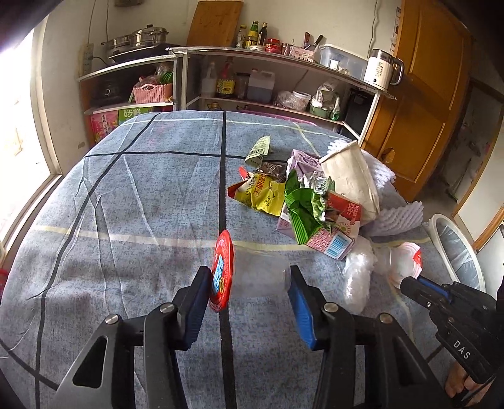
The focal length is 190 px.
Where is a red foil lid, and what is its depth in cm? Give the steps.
Pixel: (223, 271)
Endpoints: (218, 312), (226, 229)
Span in the image = sqrt((226 - 218)^2 + (312 - 229)^2) = 83 px
Physical span ≈ 4.4 cm
Depth = focal length * physical span / span in the image = 190 * 4.4 / 83 = 10.1 cm
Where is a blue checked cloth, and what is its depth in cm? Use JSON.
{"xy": [132, 201], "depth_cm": 17.9}
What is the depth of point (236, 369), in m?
0.092
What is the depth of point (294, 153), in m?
0.215
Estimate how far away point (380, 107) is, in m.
0.849
